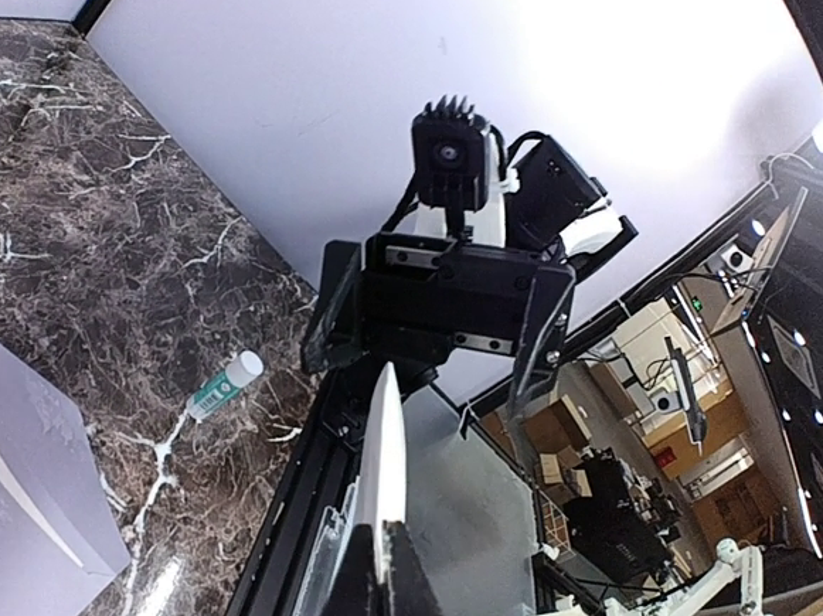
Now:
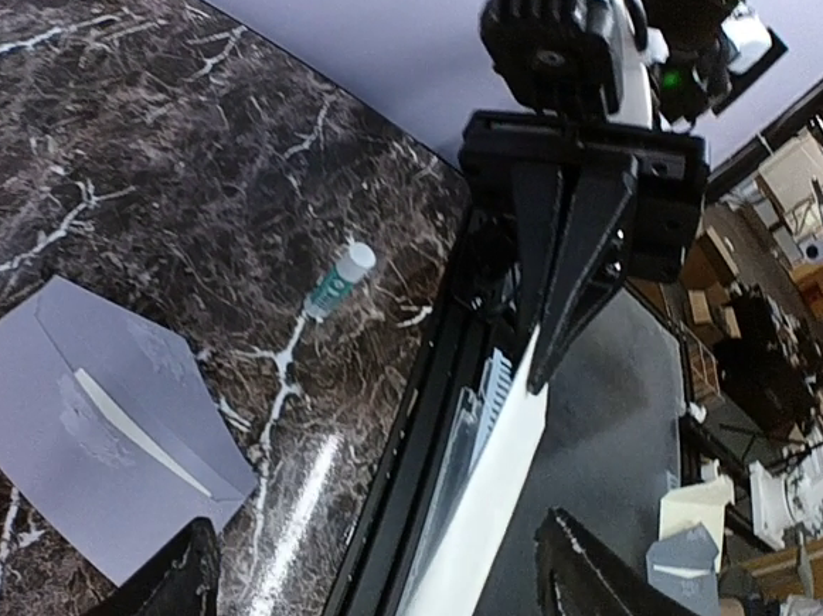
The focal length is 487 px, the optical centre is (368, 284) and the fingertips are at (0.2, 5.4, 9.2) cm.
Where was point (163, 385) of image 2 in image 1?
[50, 447]
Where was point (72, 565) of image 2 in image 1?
out of view
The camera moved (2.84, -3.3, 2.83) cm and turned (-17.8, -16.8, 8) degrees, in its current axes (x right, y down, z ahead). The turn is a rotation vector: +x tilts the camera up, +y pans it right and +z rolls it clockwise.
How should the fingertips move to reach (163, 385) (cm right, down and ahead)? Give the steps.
Match in image 1: (50, 447)
Lens distortion: too large to triangulate
Estimated depth ≈ 31.6 cm
Right of the camera ≈ -14.4 cm
Down from the camera ≈ 7.1 cm
From the fingertips = (right, down, depth) - fingertips = (-14.4, 7.1, 31.6) - (0.2, 5.4, 9.2) = (-14.6, 1.7, 22.4) cm
Between the fingers? no
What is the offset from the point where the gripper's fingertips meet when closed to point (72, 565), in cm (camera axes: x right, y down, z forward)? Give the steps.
Match in image 1: out of view, so can't triangulate
Estimated depth ≈ 23.3 cm
Right of the camera ≈ -18.8 cm
Down from the camera ≈ 17.9 cm
From the fingertips = (right, down, depth) - fingertips = (-18.8, 17.9, 23.3) - (0.2, 5.4, 9.2) = (-19.0, 12.5, 14.1) cm
Between the fingers? no
